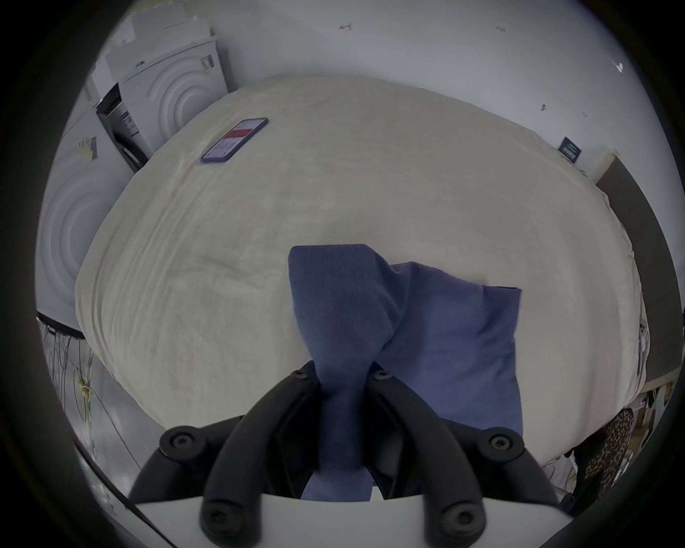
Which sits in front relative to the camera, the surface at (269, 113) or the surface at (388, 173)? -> surface at (388, 173)
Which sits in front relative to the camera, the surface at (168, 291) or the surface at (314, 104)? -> surface at (168, 291)
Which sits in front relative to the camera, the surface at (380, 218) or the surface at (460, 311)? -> surface at (460, 311)
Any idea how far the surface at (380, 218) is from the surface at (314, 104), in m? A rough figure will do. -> 0.42
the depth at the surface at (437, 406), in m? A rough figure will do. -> 0.14
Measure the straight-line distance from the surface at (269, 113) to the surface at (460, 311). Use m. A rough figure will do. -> 0.57
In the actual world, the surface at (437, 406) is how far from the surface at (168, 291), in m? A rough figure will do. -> 0.33
